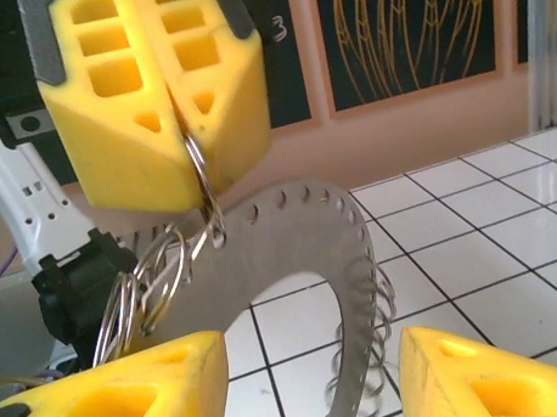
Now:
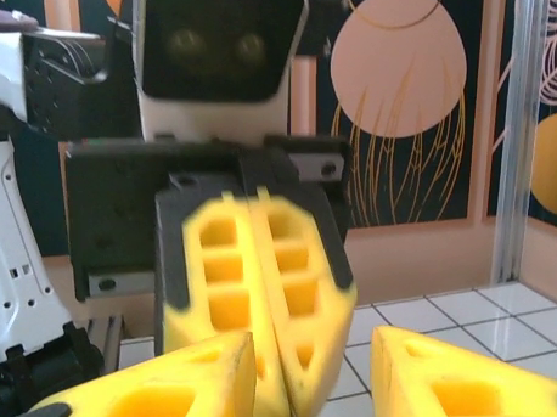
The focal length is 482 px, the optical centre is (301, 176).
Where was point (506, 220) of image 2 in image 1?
[540, 65]
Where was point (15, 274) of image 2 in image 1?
[28, 192]
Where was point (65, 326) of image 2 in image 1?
[90, 233]
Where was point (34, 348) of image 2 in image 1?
[66, 257]
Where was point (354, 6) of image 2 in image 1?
out of view
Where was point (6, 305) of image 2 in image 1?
[28, 222]
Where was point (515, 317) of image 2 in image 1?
[556, 162]
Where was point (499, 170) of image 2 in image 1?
[526, 10]
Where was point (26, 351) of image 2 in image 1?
[58, 261]
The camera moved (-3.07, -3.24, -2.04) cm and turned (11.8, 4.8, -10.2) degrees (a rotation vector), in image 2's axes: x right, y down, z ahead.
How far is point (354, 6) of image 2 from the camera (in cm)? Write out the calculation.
Match in image 1: out of view, so can't triangulate
Depth by eye ≈ 77.6 cm
